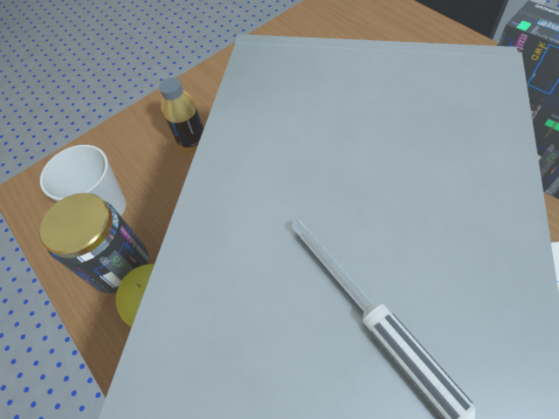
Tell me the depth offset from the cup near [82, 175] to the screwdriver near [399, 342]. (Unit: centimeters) -37.2 cm
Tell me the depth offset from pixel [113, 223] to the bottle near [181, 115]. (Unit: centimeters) 11.3 cm
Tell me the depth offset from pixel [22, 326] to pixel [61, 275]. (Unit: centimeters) -70.7 cm
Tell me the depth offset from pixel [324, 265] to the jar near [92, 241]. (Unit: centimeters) 18.0 cm
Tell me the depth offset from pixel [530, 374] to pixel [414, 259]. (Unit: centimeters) 3.9 cm
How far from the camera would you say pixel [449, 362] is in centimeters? 22.9 cm
